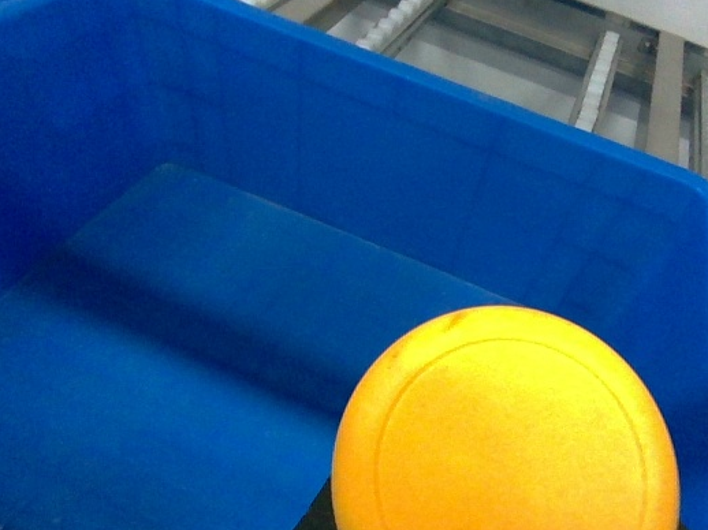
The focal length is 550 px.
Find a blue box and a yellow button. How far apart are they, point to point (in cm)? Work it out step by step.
Blue box: at (387, 90), depth ≈ 34.3 cm
Yellow button: at (507, 461), depth ≈ 6.3 cm
Offset across the image ≈ 15.2 cm
Depth offset = 34.3 − 6.3 = 28.0 cm
Straight-line distance = √(offset across the image² + depth offset²) = √(15.2² + 28.0²) = 31.9 cm
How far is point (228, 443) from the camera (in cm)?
33.6
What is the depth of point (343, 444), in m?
0.065
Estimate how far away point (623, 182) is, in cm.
33.3
